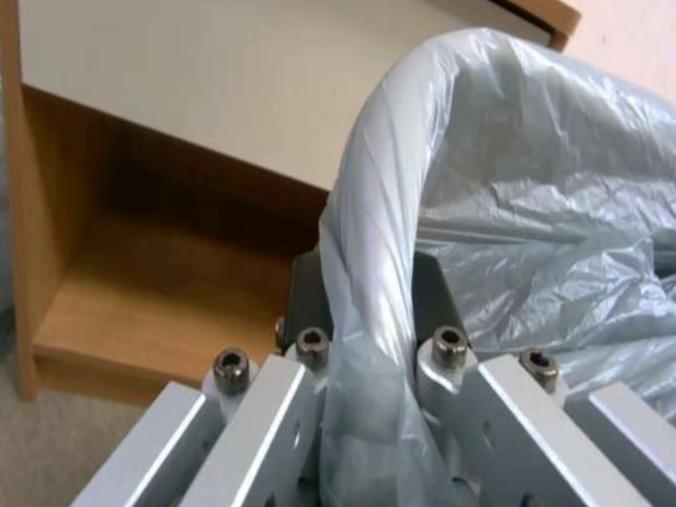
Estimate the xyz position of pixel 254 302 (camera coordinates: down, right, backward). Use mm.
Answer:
(48, -111, -533)

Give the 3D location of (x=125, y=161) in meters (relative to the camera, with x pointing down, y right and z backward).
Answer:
(-0.104, -0.322, -0.594)

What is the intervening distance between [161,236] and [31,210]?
216mm

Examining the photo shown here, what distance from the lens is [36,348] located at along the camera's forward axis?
382 millimetres

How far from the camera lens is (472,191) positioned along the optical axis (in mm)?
150

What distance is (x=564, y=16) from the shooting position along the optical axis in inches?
11.19

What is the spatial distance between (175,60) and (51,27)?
0.263 ft

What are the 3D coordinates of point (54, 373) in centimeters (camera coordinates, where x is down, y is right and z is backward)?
(9.4, -29.7, -41.0)

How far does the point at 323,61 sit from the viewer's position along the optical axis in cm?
29.2

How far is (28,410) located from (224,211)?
1.037ft

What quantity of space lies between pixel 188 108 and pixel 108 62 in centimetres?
5.8

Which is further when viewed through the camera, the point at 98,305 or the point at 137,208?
the point at 137,208

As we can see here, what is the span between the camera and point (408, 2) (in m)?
0.278

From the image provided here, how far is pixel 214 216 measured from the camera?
61.0cm

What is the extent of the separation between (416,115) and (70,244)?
1.488 feet

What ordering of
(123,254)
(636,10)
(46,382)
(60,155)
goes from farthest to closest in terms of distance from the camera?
(636,10)
(123,254)
(46,382)
(60,155)

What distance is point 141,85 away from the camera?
11.23 inches

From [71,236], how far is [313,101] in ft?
1.029

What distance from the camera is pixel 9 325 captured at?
0.446 metres

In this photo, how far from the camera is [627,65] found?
0.722m

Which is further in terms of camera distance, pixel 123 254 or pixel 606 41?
pixel 606 41

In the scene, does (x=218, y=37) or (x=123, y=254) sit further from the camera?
(x=123, y=254)

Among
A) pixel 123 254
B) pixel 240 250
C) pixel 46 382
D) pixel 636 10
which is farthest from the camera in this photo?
pixel 636 10
